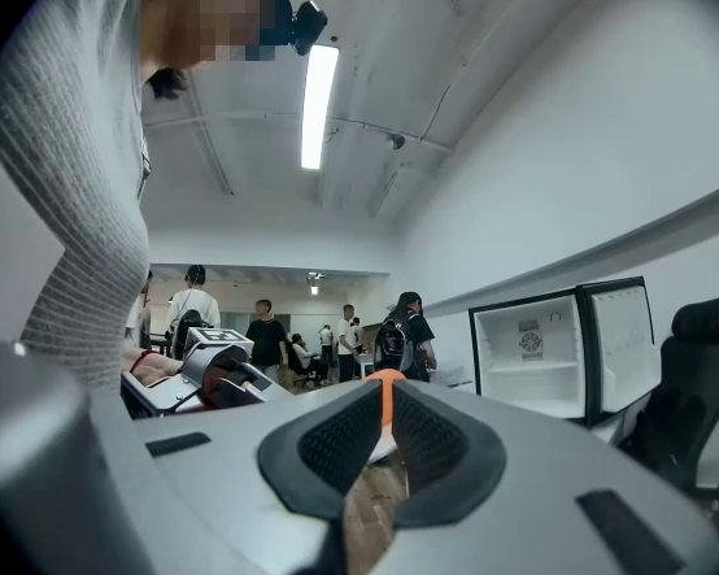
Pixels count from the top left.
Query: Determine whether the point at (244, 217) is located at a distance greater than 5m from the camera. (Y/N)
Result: N.
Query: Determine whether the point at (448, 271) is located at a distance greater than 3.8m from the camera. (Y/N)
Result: N.
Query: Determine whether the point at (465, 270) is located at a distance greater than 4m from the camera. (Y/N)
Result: N.
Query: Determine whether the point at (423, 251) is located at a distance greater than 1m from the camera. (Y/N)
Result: Y.
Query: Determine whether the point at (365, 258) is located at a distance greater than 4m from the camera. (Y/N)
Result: N.
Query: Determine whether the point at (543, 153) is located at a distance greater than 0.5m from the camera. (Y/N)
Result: Y.
